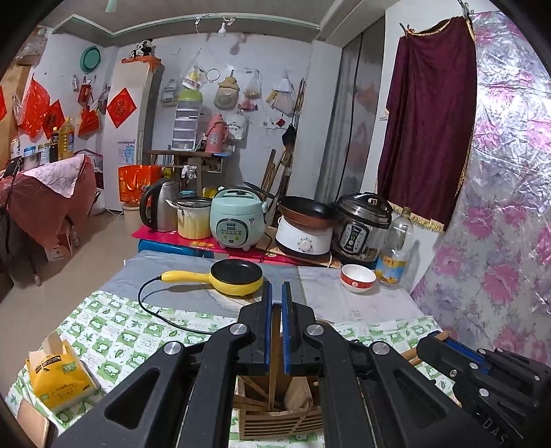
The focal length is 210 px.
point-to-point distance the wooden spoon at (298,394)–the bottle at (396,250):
62 cm.
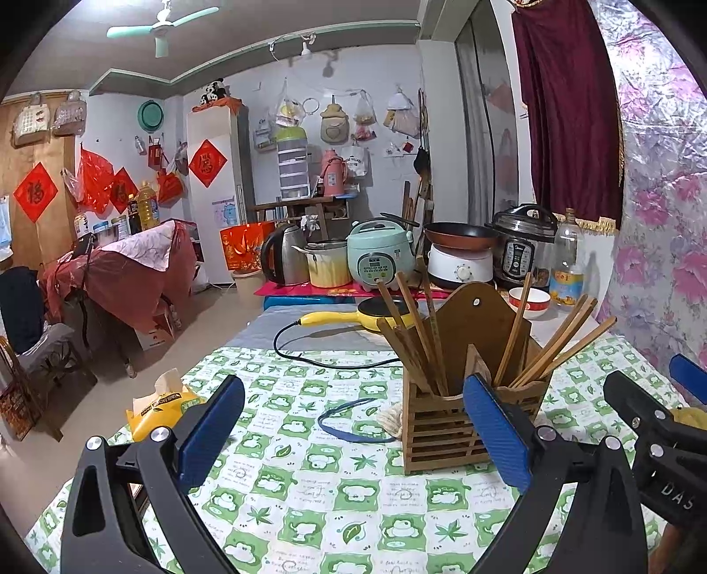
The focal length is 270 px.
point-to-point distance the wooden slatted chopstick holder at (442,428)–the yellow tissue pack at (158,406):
32 cm.
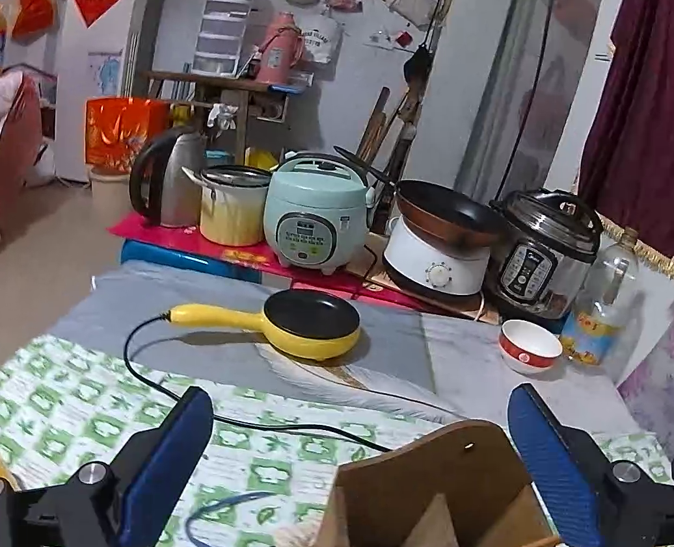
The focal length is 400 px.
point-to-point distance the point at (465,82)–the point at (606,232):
140 cm.
